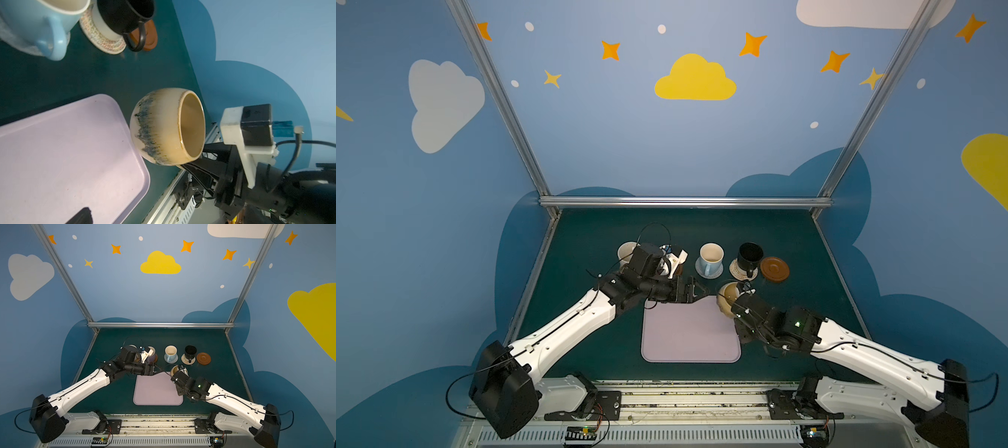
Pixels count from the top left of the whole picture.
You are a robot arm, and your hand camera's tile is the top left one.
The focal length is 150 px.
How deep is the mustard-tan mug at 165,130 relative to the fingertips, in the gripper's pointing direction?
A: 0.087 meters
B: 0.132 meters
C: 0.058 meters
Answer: A
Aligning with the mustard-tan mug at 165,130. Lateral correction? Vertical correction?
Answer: left by 0.001 meters / up by 0.003 meters
